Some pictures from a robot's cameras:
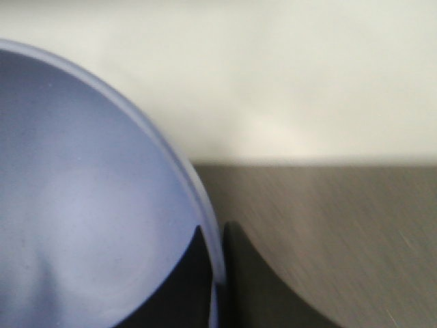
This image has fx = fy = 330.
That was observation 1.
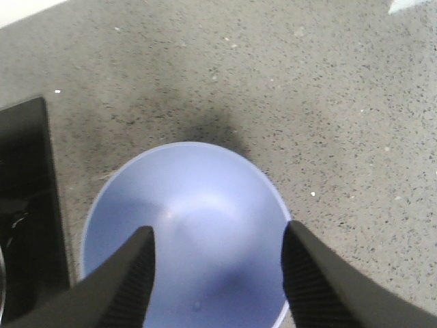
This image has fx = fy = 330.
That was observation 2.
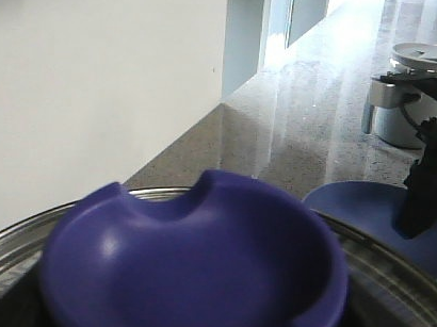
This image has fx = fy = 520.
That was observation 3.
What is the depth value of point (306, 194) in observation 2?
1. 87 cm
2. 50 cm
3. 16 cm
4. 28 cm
4
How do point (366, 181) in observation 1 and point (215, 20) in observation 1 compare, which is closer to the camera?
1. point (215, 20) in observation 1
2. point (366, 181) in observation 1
1
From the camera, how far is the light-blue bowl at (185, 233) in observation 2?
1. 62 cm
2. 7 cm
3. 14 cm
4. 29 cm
4
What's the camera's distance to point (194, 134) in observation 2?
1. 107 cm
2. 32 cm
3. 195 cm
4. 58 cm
2
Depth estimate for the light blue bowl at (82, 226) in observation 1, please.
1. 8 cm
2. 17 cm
2
